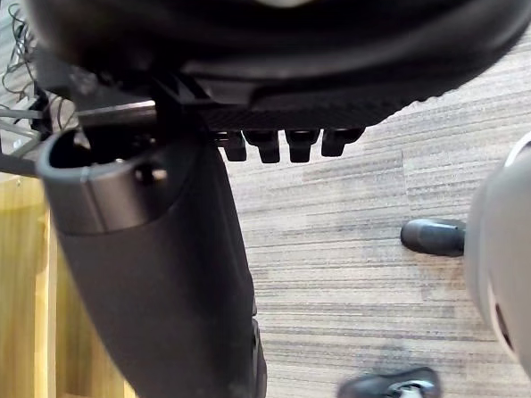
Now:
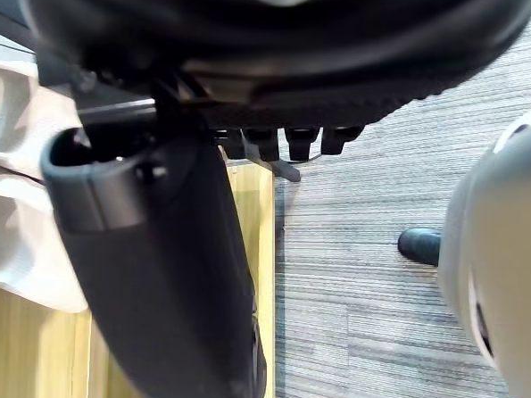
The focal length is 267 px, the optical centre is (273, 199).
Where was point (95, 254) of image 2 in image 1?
on the gripper
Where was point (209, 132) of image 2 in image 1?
on the gripper
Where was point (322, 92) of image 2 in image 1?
on the gripper
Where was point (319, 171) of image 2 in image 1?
hidden
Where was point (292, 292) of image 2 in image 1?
hidden
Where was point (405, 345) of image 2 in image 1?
hidden
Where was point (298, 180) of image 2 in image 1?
hidden
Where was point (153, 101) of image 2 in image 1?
on the gripper
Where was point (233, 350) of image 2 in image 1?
on the gripper
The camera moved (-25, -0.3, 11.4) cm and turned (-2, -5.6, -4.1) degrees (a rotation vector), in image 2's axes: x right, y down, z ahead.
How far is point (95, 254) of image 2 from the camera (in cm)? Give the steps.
In image 1: it moves with the camera, so can't triangulate
Estimated depth ~ 4.7 cm
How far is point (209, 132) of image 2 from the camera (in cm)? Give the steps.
In image 1: it moves with the camera, so can't triangulate
Estimated depth ~ 6.2 cm
